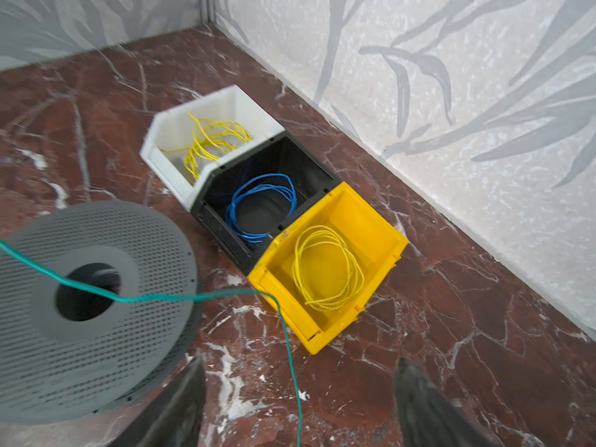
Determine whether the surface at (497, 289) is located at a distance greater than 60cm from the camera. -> no
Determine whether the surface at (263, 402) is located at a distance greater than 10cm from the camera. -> yes
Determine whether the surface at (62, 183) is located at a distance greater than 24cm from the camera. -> yes
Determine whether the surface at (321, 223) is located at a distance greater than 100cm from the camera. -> no
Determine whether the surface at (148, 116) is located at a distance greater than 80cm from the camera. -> no
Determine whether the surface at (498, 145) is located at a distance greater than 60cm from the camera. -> no
